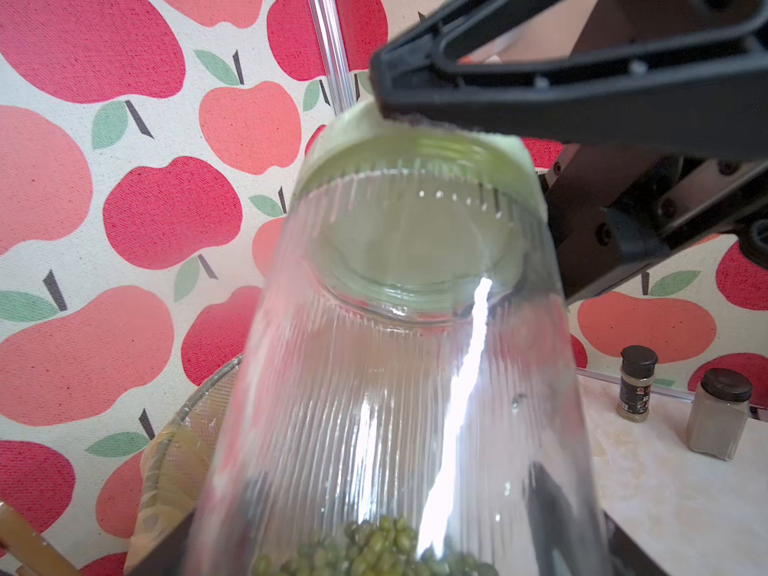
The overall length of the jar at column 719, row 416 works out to 110 mm.
